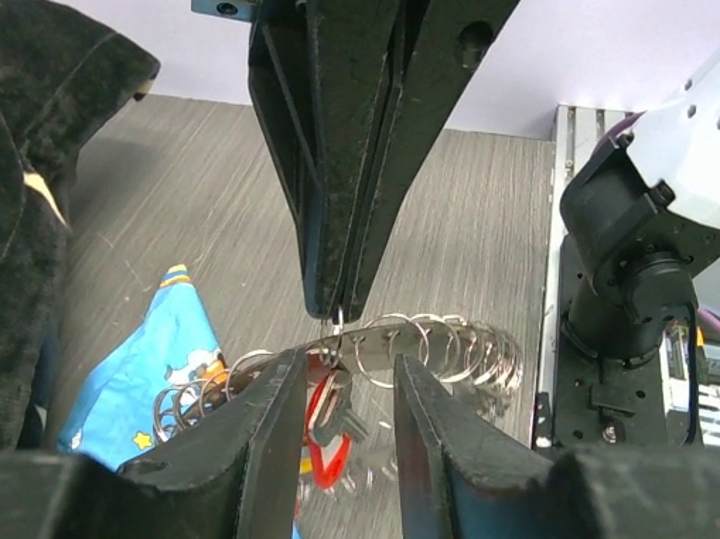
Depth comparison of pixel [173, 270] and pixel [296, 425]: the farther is pixel [173, 270].
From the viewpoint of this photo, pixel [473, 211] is 51.6 centimetres away.
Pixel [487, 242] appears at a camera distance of 48.8 centimetres.
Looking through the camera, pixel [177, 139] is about 61.4 centimetres away.
